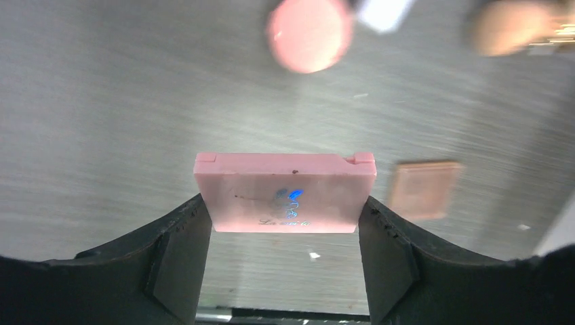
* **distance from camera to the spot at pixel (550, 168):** 337 millimetres.
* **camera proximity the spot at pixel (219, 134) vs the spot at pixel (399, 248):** The spot at pixel (399, 248).
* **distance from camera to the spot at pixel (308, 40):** 210 millimetres.
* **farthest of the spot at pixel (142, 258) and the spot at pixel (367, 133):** The spot at pixel (367, 133).
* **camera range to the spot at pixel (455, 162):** 308 millimetres.
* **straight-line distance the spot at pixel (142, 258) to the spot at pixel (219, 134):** 183 millimetres.
